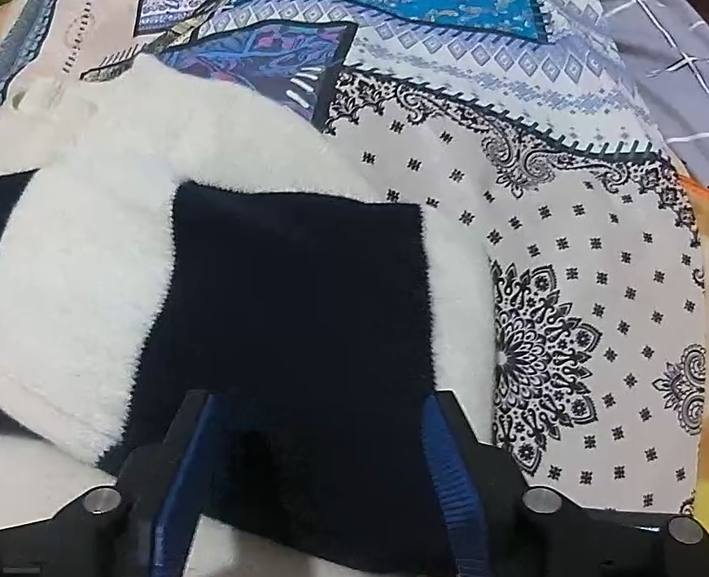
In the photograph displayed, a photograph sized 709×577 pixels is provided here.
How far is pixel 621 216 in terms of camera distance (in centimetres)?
25.3

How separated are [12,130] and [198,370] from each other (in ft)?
0.79

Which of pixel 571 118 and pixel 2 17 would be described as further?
pixel 2 17

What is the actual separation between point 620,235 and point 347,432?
19.1 centimetres

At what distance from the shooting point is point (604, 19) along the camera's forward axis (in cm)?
36.6

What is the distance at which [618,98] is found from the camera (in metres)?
0.29

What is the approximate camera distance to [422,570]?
13.4 cm

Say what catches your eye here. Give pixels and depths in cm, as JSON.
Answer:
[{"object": "navy sleeve panel", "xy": [299, 297], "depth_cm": 17.8}]

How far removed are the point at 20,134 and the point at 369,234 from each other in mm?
239

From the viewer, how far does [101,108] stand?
0.25 m

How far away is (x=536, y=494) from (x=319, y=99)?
226mm

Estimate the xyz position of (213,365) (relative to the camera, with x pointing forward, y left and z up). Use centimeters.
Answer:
(15.8, 4.5, -2.5)

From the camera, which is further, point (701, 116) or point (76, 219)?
point (701, 116)

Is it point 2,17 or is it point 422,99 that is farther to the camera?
point 2,17

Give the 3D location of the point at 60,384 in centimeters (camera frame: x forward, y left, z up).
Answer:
(14.8, 9.9, -3.3)

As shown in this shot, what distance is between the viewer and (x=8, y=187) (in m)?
0.22

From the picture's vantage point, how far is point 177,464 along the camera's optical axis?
0.09m

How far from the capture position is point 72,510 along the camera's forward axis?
0.07 metres
